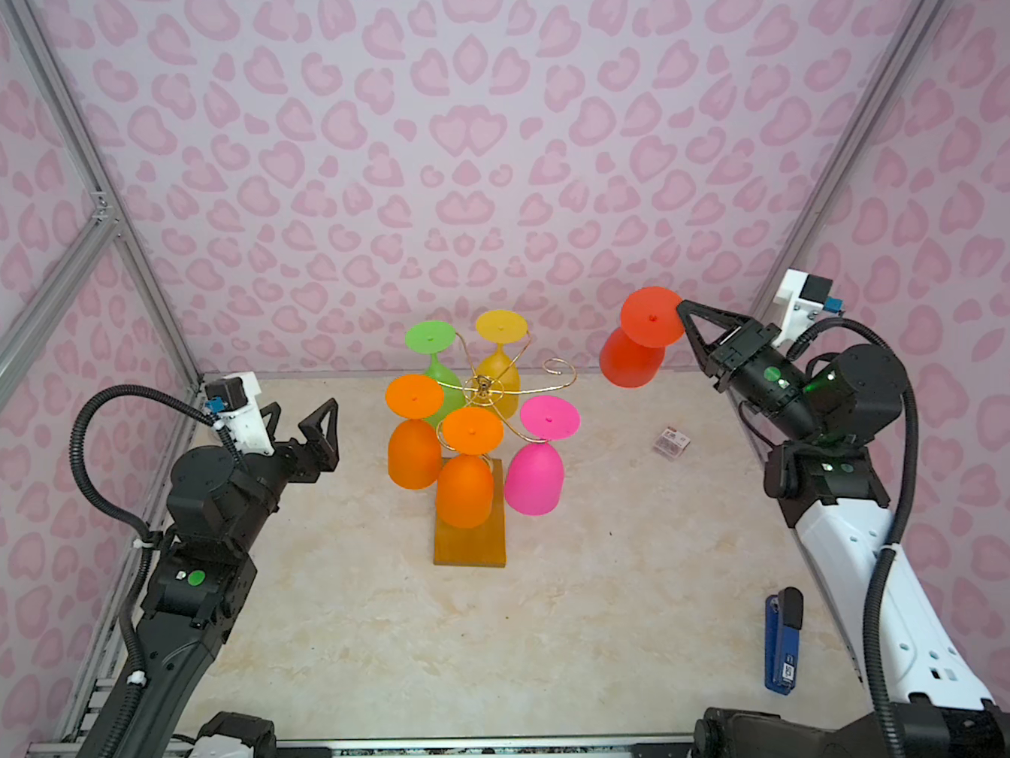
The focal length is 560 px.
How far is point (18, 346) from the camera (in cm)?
71.7
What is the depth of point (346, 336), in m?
1.184
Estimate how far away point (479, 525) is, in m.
0.790
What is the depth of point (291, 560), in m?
0.962
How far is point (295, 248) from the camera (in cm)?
103.2
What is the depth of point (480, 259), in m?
1.057
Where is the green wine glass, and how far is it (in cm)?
(433, 338), 82.3 cm
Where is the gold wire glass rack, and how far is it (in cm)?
(453, 547), 94.7 cm
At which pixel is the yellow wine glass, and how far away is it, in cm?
(495, 378), 78.7 cm
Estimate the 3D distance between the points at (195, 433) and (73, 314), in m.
0.332
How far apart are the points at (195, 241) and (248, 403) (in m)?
0.577
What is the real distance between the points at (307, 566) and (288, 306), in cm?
51.3
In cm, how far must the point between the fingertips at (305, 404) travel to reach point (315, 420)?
9.0
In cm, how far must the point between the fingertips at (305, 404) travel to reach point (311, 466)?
9.9
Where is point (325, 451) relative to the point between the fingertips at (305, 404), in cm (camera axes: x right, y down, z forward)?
3.9, 5.5, -7.5
